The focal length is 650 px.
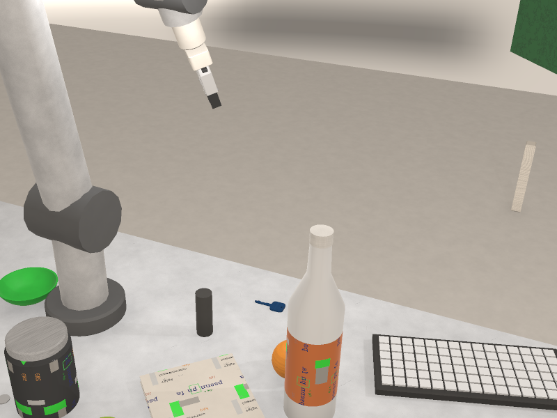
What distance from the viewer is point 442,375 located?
100.4 centimetres

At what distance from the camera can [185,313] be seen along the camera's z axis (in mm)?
1143

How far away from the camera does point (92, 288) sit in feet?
3.53

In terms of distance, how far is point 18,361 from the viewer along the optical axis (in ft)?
2.83

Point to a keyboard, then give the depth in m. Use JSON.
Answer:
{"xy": [465, 371], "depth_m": 1.014}

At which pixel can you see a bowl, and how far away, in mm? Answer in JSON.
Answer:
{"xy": [28, 285], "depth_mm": 1194}

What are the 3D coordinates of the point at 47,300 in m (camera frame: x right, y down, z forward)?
(-0.392, 0.156, 1.107)

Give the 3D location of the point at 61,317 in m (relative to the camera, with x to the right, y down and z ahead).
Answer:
(-0.356, 0.178, 1.069)

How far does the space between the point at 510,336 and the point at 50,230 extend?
2.554ft

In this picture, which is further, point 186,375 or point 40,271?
point 40,271

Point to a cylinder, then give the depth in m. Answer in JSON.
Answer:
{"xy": [204, 312], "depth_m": 1.065}

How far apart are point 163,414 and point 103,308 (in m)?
0.25

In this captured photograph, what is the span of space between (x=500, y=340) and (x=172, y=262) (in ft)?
2.05

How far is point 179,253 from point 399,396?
541 millimetres

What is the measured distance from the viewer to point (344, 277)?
9.098 feet

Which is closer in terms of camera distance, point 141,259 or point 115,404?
point 115,404

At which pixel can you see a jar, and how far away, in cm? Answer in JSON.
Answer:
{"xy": [42, 368], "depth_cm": 86.6}

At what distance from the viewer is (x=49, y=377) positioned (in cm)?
87.8

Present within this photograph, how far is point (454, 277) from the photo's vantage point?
9.180 ft

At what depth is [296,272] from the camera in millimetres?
2795
